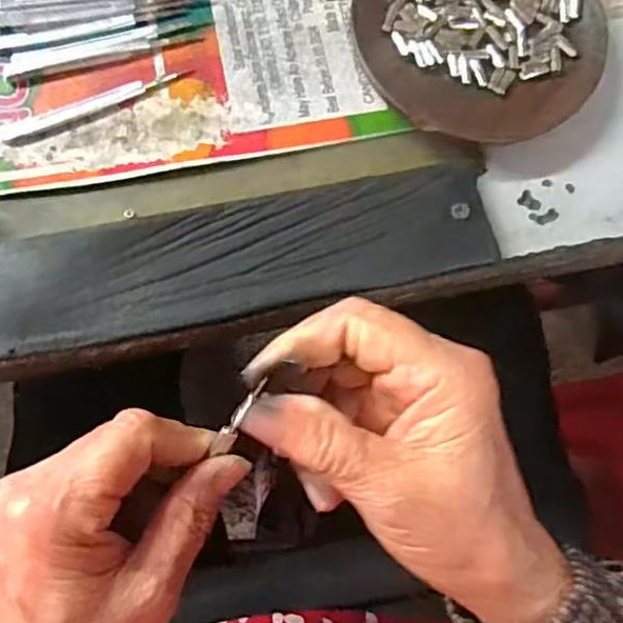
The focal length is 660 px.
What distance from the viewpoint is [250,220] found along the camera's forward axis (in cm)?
28.3

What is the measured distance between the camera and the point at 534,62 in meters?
0.319

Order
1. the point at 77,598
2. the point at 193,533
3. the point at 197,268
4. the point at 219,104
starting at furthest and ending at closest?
the point at 219,104
the point at 197,268
the point at 193,533
the point at 77,598

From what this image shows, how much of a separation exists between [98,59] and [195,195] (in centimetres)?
8.2

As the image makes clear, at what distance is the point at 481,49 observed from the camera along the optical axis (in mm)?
319

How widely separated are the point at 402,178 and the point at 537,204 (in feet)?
0.212

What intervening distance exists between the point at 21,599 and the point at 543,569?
16.7cm

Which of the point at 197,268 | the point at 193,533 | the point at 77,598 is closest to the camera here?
the point at 77,598

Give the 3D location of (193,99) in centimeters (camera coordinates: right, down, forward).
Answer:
(-5.6, -9.9, 30.7)

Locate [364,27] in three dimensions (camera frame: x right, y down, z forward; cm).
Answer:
(2.3, -12.9, 30.7)

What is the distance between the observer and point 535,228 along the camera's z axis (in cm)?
30.7

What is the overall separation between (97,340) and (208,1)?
0.177 m

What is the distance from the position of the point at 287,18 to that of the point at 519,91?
11.4 centimetres

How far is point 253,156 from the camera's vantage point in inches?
11.89

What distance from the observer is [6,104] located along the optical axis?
0.973 ft

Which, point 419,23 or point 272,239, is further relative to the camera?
point 419,23

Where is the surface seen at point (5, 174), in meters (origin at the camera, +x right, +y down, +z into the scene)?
(-0.138, -0.062, 0.287)

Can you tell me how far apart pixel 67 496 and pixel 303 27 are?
0.241m

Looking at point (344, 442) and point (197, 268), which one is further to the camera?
point (197, 268)

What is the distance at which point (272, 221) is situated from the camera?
0.284m

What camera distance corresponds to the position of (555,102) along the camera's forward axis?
31.3cm

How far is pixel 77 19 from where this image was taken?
30.5cm

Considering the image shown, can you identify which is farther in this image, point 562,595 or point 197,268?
point 197,268
